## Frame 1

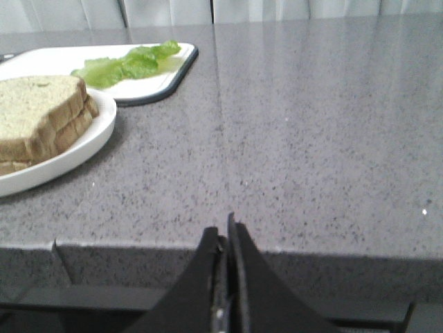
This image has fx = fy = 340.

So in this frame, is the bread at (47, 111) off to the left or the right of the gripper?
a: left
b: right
a: left
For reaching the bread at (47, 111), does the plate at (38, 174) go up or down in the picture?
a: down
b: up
b: up
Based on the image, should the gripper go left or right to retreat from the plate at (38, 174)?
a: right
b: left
a: right
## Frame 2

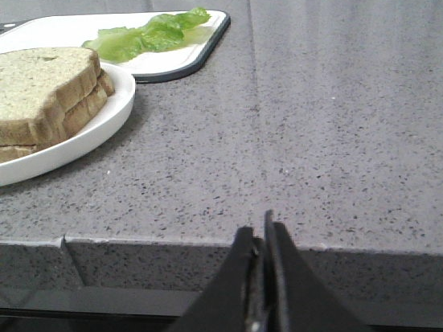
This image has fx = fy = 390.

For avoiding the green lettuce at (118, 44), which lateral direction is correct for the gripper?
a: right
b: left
a: right
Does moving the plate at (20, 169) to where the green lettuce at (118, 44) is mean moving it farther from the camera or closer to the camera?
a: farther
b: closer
a: farther
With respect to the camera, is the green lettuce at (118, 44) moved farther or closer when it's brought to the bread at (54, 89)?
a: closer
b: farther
a: closer
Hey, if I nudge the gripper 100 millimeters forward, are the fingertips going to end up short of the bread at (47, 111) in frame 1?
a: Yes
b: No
a: Yes
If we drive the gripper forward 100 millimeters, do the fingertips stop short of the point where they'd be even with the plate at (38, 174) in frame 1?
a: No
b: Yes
b: Yes
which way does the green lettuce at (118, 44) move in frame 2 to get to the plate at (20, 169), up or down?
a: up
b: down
b: down
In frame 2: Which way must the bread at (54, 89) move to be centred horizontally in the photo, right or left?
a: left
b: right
b: right
